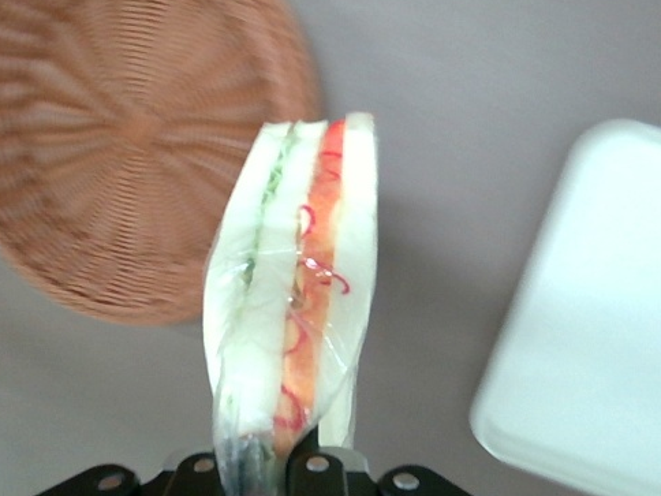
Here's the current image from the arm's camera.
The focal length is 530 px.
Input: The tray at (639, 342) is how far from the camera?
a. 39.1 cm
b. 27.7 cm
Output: a
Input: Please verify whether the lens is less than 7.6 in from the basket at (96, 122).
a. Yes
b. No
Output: b
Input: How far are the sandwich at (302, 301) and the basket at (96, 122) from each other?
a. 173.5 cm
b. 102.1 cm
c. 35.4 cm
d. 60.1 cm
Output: c
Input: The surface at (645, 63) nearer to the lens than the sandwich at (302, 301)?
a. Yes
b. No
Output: b
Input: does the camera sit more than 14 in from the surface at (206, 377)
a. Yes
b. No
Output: a
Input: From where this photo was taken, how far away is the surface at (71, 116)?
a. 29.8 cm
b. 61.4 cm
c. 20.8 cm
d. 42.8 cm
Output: d
